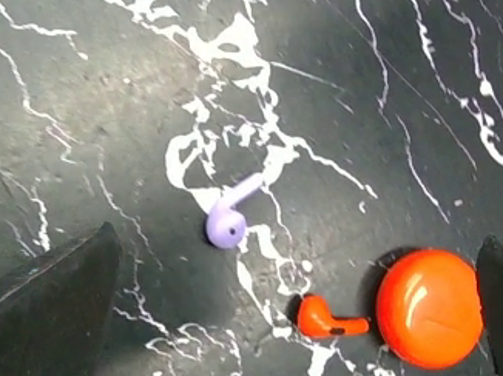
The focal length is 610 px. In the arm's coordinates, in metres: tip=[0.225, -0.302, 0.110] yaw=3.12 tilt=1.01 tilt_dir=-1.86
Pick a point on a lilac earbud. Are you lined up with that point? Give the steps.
Lilac earbud: at (226, 222)
Spot straight below the gripper: (209, 232)
Error right in the picture ~ 0.006 m
Error up in the picture ~ 0.004 m
Picture right, in the arm's axes = (cos(yaw), sin(yaw)) = (cos(3.12), sin(3.12)) = (-1.000, 0.022)
Picture up, in the arm's axes = (-sin(yaw), cos(yaw)) = (-0.022, -1.000)
Move = error right * picture right + error up * picture up = 0.006 * (-1.000, 0.022) + 0.004 * (-0.022, -1.000) = (-0.006, -0.004) m
Target = tip + move = (0.225, -0.302) + (-0.006, -0.004) = (0.219, -0.306) m
Length of the move = sqrt((-0.006)**2 + (-0.004)**2) = 0.007 m
Lined up (within 0.02 m)? 0.007 < 0.02, so yes
